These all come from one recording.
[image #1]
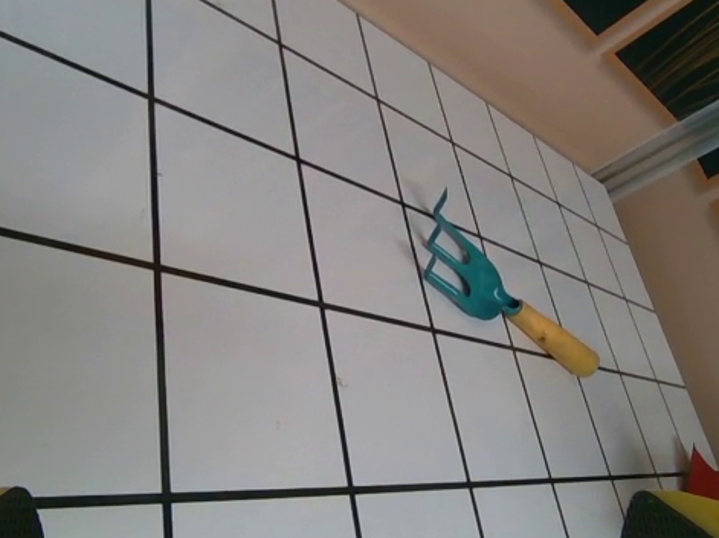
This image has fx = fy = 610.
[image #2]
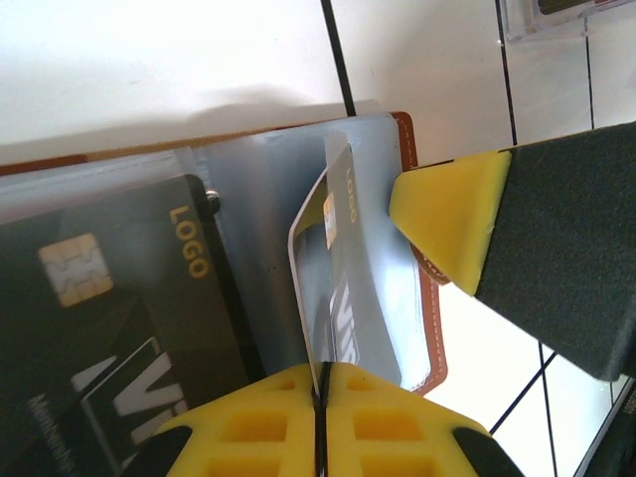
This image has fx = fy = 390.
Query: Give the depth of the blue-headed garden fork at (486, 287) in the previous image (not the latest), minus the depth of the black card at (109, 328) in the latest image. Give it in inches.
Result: 15.0
